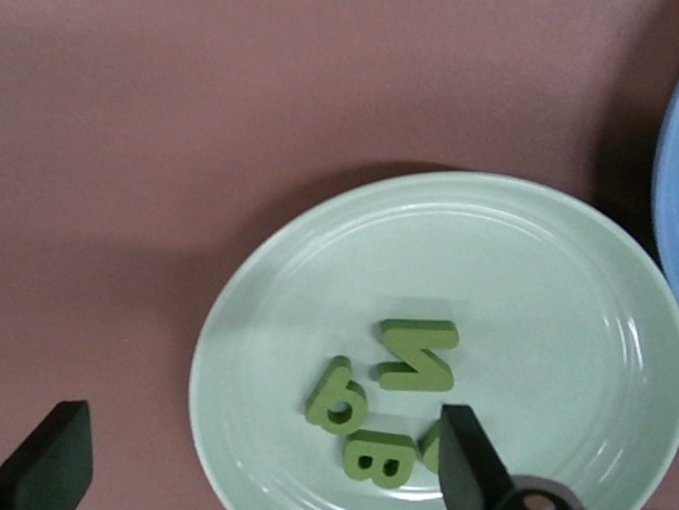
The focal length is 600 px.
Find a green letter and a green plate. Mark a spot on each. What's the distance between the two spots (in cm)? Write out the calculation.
Green letter: at (413, 340), depth ≈ 24.7 cm
Green plate: at (568, 360), depth ≈ 25.6 cm
Offset in the image plane ≈ 6.9 cm
Depth offset = 25.6 - 24.7 = 0.9 cm
Distance = √(offset in the image plane² + depth offset²) = √(6.9² + 0.9²) = 7.0 cm
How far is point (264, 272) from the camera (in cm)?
23.2
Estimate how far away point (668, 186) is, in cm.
21.4
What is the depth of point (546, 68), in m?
0.226
